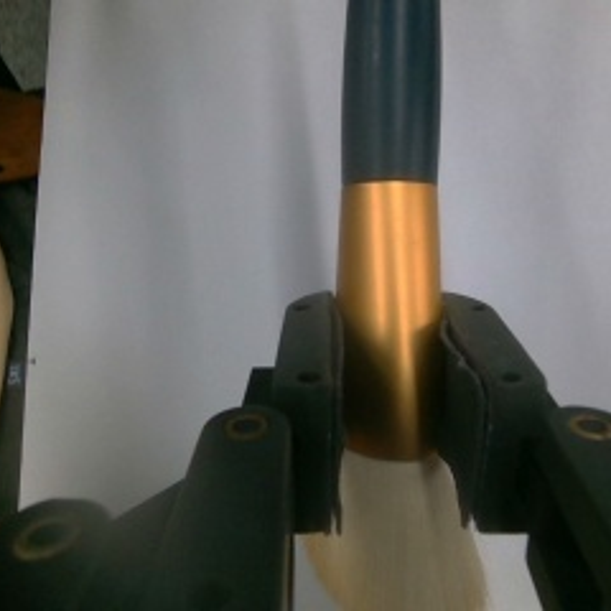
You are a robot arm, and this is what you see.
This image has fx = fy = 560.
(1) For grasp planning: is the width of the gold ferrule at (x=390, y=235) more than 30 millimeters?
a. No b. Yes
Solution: a
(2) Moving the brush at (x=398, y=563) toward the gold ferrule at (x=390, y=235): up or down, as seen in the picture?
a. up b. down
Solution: a
